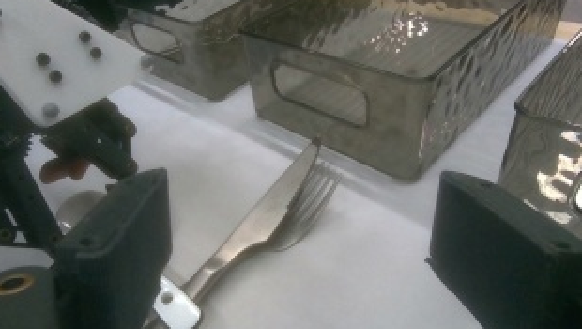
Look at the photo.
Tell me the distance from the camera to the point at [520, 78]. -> 35.5 cm
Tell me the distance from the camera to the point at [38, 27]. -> 16.2 cm
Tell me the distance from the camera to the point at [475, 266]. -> 8.8 cm
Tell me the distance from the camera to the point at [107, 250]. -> 6.1 cm
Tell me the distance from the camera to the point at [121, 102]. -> 39.4 cm
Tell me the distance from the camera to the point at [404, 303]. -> 20.8 cm
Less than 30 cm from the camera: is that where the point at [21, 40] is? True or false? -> True
